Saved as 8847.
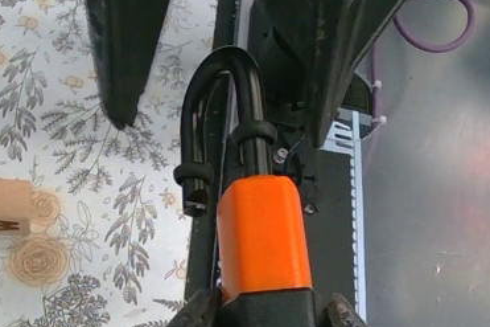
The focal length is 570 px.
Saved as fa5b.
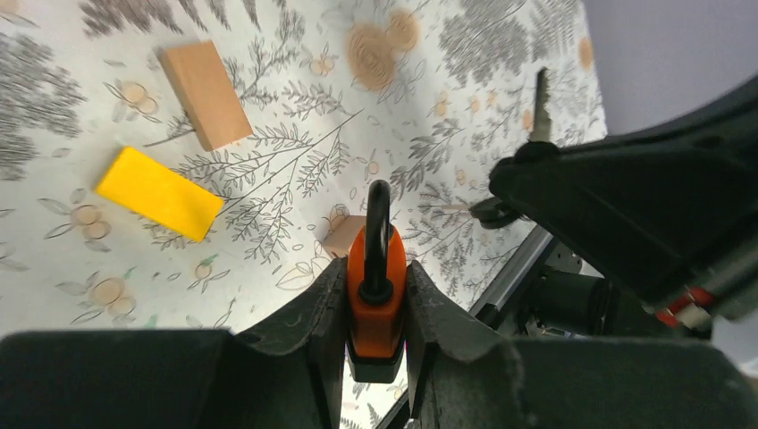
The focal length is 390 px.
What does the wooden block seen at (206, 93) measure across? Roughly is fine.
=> 27 mm.
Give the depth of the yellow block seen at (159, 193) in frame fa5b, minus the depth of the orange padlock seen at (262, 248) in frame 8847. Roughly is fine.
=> 63 mm.
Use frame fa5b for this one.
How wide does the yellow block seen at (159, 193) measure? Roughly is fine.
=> 25 mm.
